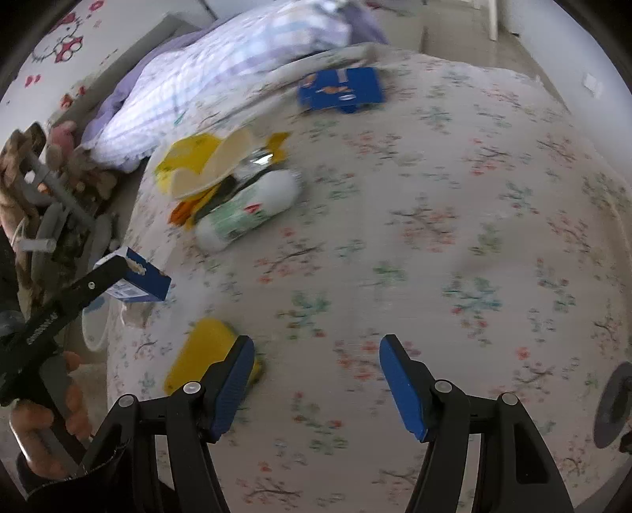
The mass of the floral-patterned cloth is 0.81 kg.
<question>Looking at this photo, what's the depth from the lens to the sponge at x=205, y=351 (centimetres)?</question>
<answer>16.4 centimeters</answer>
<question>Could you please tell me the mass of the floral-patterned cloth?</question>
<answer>The floral-patterned cloth has a mass of 0.81 kg.</answer>
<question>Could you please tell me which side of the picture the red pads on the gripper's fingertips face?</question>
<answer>The fingertip pads are blue, not red.</answer>
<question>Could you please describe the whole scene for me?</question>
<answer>A black gripper with blue pads on its fingertips reaches over a surface covered in pale fabric with a floral print. A yellow sponge-like block, blue packages and a cluster of mixed items including a white and green packet lie on the fabric. Beyond it are checked bedding and a tiled floor, and a hand is visible at the left edge.</answer>
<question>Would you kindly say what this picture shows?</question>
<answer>It shows a two-fingered black gripper over a flower-patterned cloth with several small household items scattered on it.</answer>
